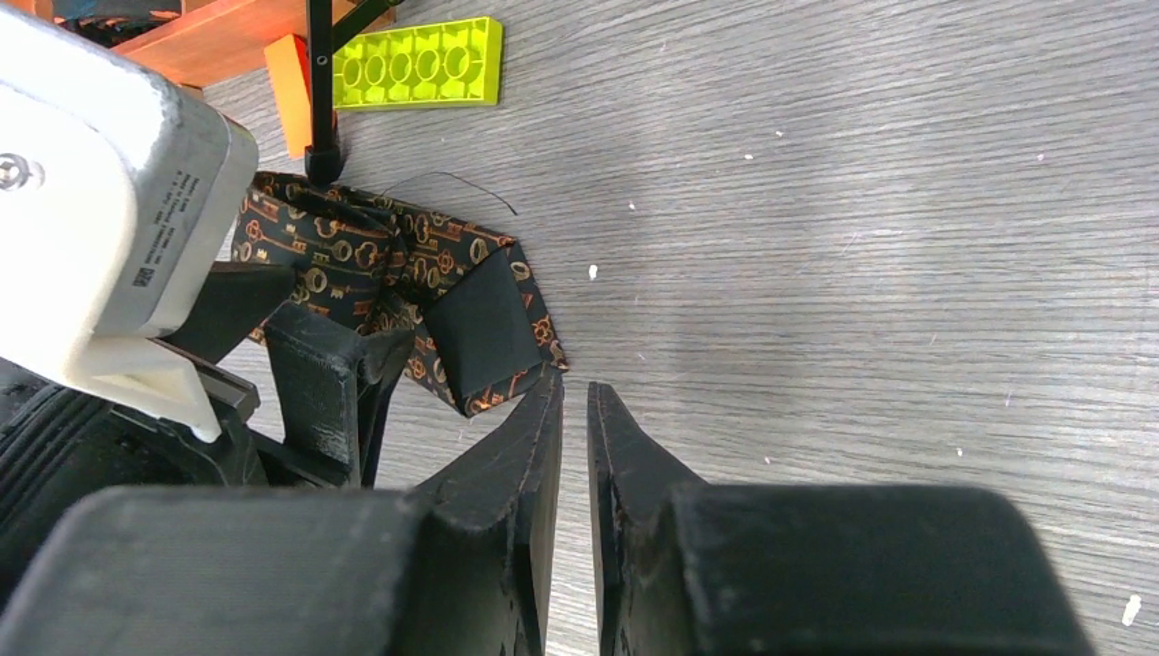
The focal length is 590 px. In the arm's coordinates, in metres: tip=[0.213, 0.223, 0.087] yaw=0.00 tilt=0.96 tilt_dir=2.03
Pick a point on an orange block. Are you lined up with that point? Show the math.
Orange block: pixel (287, 64)
Spot straight below the gripper: (687, 366)
Error right in the picture ~ -0.197 m
Error up in the picture ~ 0.137 m
Picture right, in the arm's axes = (cos(yaw), sin(yaw)) = (cos(0.00), sin(0.00)) = (1.000, 0.000)
Picture up, in the arm's axes = (-sin(yaw), cos(yaw)) = (0.000, 1.000)
Move = error right * picture right + error up * picture up = -0.197 * (1.000, 0.000) + 0.137 * (0.000, 1.000) = (-0.197, 0.137) m
Goal = tip + move = (0.213, 0.223) + (-0.197, 0.137) = (0.016, 0.360) m
Length of the move = sqrt((-0.197)**2 + 0.137**2) = 0.240 m
Lined up (within 0.02 m)? 0.240 >= 0.02, so no
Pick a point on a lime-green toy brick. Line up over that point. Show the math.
Lime-green toy brick: pixel (428, 64)
Spot straight below the gripper: (687, 366)
Error right in the picture ~ -0.116 m
Error up in the picture ~ 0.126 m
Picture right, in the arm's axes = (cos(yaw), sin(yaw)) = (cos(0.00), sin(0.00)) = (1.000, 0.000)
Picture up, in the arm's axes = (-sin(yaw), cos(yaw)) = (0.000, 1.000)
Move = error right * picture right + error up * picture up = -0.116 * (1.000, 0.000) + 0.126 * (0.000, 1.000) = (-0.116, 0.126) m
Goal = tip + move = (0.213, 0.223) + (-0.116, 0.126) = (0.097, 0.349) m
Length of the move = sqrt((-0.116)**2 + 0.126**2) = 0.171 m
Lined up already (within 0.02 m)? 0.171 >= 0.02, so no
